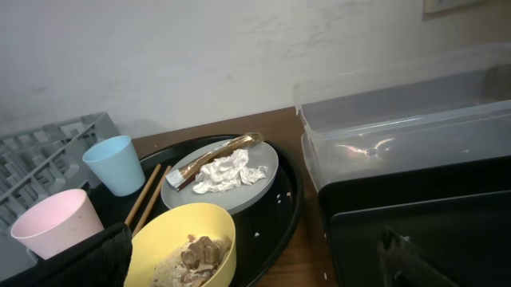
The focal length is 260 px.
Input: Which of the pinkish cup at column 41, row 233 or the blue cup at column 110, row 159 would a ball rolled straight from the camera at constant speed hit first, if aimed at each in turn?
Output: the pinkish cup
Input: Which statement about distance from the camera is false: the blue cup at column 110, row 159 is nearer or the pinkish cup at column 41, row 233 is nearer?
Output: the blue cup is nearer
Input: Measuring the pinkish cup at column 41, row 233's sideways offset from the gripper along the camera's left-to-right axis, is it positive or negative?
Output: negative
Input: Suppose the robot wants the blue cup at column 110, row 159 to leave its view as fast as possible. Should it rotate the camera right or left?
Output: right
